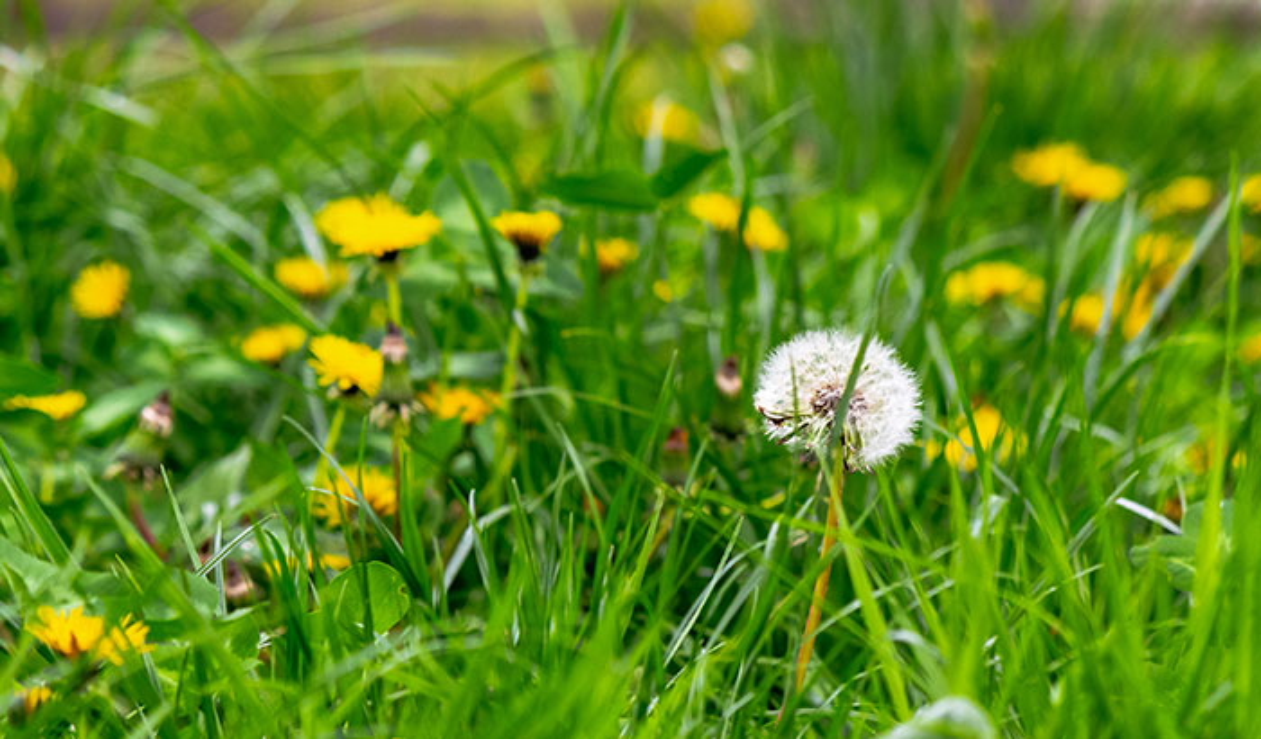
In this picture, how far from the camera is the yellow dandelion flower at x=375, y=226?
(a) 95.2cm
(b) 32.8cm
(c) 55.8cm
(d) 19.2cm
c
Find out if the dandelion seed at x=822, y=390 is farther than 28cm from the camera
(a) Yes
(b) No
a
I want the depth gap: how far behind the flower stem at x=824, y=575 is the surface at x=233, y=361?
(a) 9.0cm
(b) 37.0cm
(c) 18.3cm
c
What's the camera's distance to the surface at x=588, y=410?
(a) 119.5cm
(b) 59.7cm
b
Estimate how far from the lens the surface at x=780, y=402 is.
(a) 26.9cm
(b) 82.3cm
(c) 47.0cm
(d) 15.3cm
c
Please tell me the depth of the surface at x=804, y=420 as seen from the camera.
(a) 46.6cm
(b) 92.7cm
a
